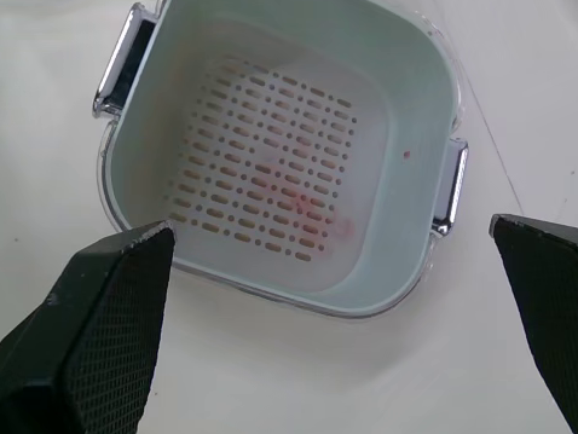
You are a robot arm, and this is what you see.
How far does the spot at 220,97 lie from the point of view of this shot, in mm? Maybe 258mm.
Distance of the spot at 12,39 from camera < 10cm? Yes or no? no
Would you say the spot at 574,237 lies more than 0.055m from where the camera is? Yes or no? yes
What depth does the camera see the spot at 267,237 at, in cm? 25.7cm from the camera.
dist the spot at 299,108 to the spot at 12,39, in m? I'd say 0.155m.
